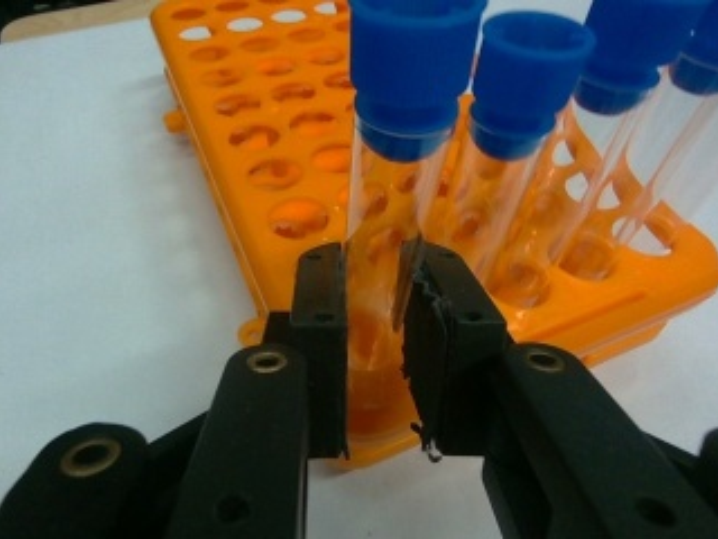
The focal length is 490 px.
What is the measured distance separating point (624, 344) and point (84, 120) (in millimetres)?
277

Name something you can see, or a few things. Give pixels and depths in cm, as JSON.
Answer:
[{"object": "blue-capped test tube", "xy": [398, 169], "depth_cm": 6.8}]

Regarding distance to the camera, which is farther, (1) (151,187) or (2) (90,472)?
(1) (151,187)

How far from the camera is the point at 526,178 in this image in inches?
3.56

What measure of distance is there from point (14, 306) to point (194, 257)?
71 millimetres

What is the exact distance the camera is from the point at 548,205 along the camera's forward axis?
0.370ft

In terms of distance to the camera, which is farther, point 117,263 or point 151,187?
point 151,187

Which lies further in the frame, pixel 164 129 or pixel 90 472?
pixel 164 129

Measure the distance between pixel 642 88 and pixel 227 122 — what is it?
136mm

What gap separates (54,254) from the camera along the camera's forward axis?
198mm

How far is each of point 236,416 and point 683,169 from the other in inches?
4.86

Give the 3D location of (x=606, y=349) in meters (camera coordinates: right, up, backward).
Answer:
(0.076, -0.025, -0.154)

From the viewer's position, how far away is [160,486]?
62 millimetres

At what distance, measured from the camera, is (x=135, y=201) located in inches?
8.63

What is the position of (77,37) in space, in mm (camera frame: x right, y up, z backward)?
(-192, 158, -319)

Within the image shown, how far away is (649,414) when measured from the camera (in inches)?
6.38

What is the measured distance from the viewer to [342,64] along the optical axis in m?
0.206

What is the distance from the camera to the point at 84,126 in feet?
0.836
